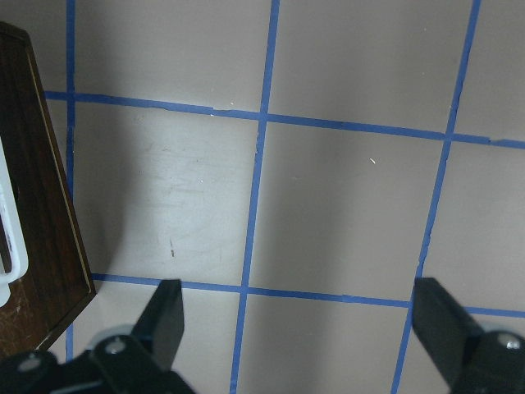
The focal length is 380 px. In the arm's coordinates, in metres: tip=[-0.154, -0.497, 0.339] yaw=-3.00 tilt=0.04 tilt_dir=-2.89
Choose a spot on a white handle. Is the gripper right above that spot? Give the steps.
White handle: at (8, 205)
Where the gripper would land: (274, 172)
Gap right in the image: about -0.228 m
Gap up in the image: about 0.001 m
Image right, in the arm's axes = (cos(yaw), sin(yaw)) = (cos(-3.00), sin(-3.00)) = (-0.990, -0.141)
Image up, in the arm's axes = (-sin(yaw), cos(yaw)) = (0.141, -0.990)
Move = gap right * image right + gap up * image up = -0.228 * (-0.990, -0.141) + 0.001 * (0.141, -0.990) = (0.226, 0.031) m
New position = tip + move = (-0.154, -0.497) + (0.226, 0.031) = (0.072, -0.466) m
Length of the move = sqrt(0.226^2 + 0.031^2) = 0.228 m
Lined up (within 0.02 m)? 0.228 >= 0.02, so no
